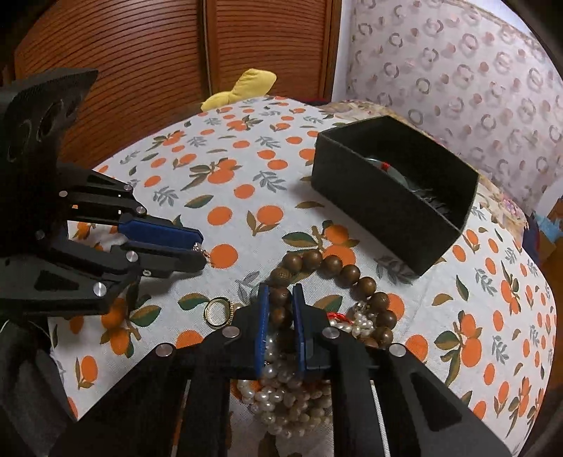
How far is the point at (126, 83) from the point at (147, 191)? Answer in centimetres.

63.9

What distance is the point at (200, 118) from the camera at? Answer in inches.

12.2

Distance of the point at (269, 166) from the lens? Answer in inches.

8.7

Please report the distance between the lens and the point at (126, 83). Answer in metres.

0.440

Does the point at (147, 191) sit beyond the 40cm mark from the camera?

no

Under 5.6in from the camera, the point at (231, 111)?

no

